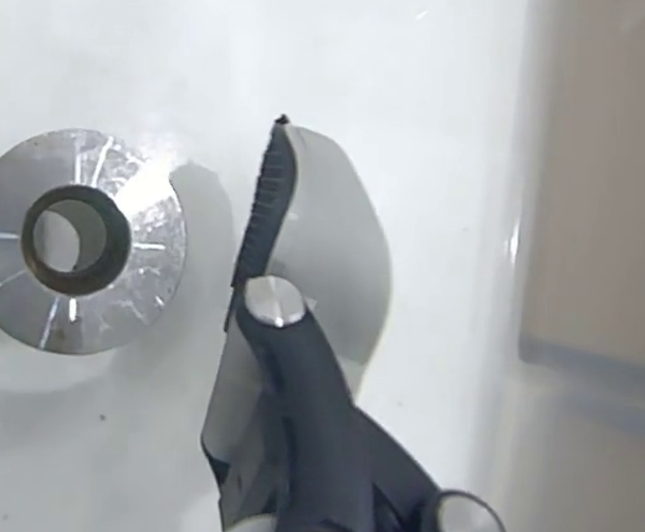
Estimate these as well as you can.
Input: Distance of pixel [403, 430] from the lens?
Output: 178 millimeters.
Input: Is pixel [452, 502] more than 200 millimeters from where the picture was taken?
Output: No.
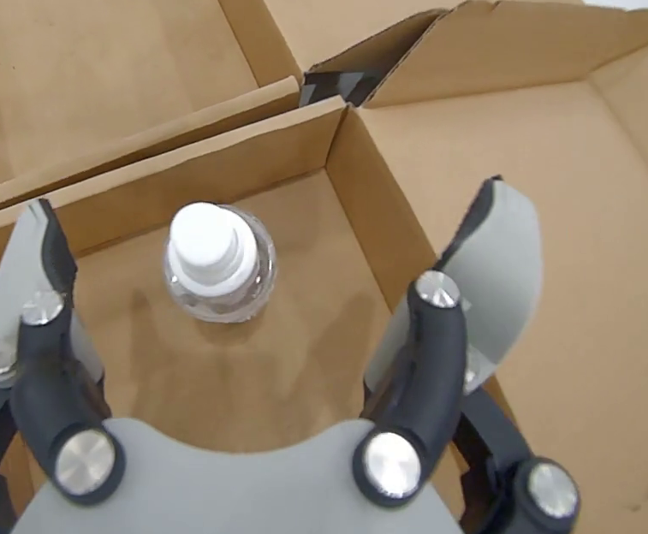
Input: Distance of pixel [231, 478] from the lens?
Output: 62 millimeters.
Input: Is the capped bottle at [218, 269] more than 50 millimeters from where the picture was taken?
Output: Yes.
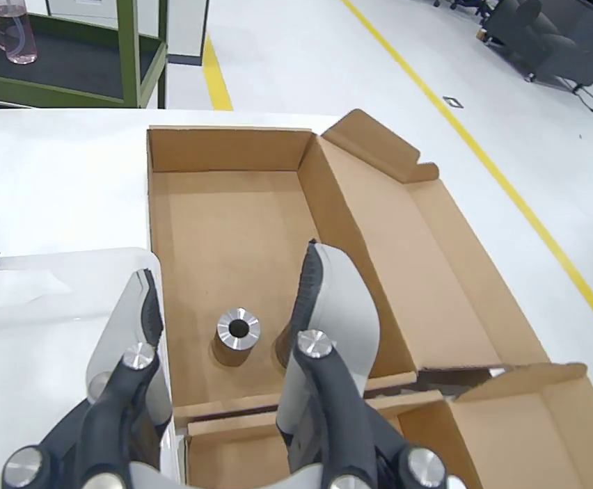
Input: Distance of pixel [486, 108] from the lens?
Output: 2491 millimeters.
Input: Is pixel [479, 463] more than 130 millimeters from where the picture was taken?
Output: Yes.
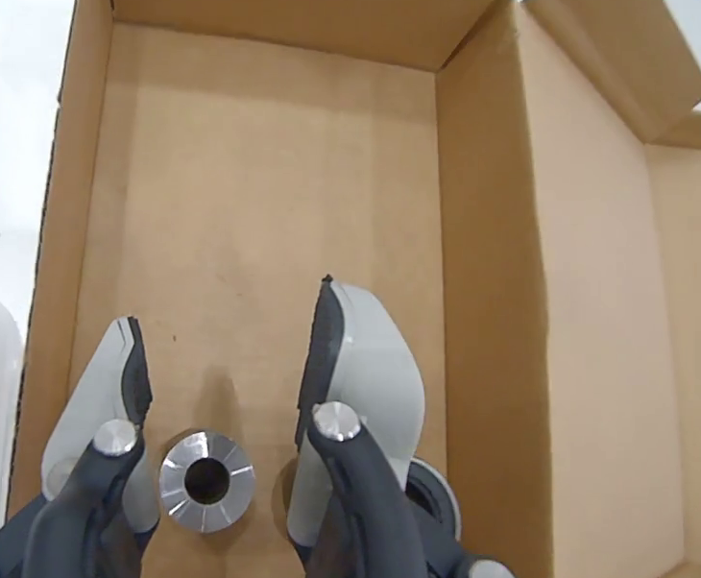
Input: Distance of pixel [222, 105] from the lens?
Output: 259 millimeters.
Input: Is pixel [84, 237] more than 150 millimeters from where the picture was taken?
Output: Yes.
